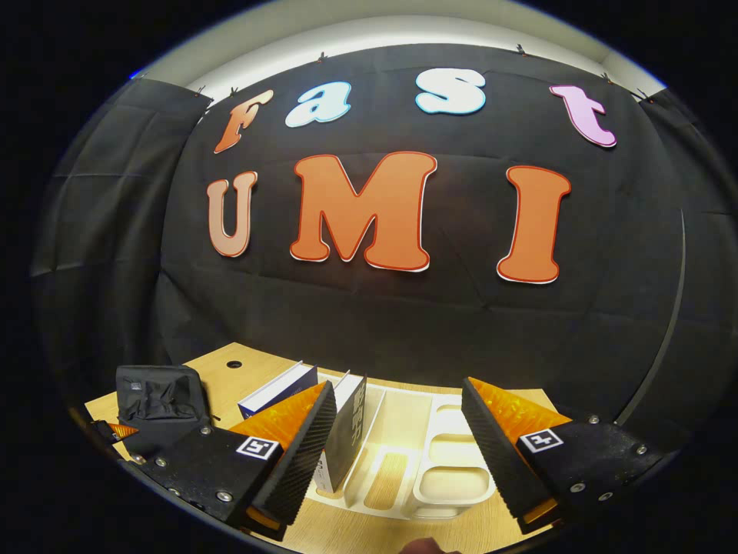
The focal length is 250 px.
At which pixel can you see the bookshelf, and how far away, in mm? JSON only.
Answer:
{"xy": [433, 462], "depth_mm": 211}

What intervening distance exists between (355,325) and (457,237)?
357mm

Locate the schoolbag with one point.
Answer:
(157, 392)

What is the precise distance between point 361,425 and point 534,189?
0.61 metres

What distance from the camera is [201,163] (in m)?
0.73

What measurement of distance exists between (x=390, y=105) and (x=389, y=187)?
259 mm

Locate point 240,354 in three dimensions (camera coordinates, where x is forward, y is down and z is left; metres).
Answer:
(0.772, 0.308, 0.471)

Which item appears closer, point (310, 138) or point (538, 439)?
point (538, 439)

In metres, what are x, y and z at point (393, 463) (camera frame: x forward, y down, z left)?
(0.327, 0.381, -0.035)

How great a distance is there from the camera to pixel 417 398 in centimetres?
34.0

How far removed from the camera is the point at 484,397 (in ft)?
0.35

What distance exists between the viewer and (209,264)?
79.3 centimetres

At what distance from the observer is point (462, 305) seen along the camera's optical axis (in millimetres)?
525

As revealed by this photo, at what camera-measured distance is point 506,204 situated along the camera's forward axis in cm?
43.0

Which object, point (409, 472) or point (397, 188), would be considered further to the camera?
point (397, 188)

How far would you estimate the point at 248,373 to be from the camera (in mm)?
649

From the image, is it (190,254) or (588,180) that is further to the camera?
(190,254)

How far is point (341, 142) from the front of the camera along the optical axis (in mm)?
529

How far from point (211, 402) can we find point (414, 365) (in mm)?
562
